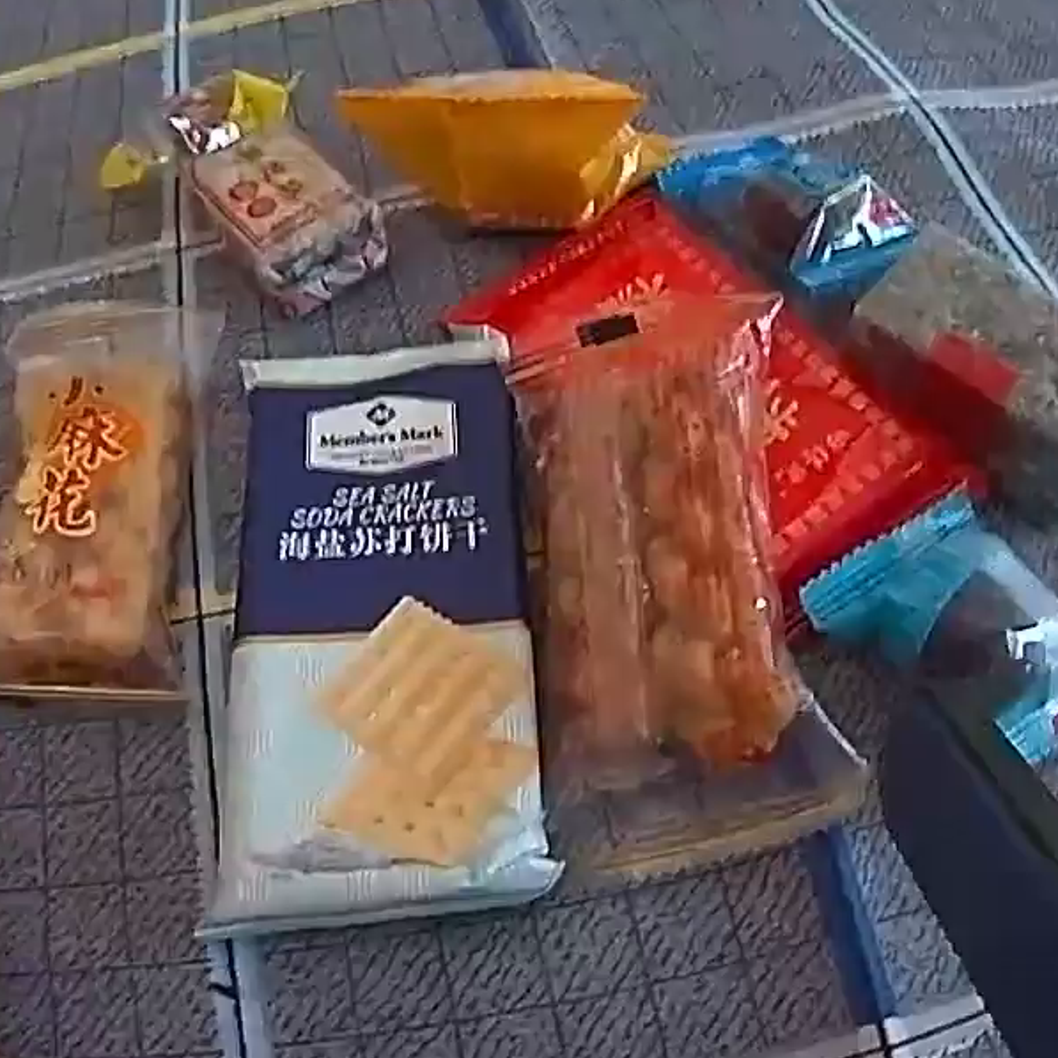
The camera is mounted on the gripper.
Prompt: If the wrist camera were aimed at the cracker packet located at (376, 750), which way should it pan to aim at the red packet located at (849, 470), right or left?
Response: right

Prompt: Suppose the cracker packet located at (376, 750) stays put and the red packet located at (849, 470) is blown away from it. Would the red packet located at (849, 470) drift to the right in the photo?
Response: yes

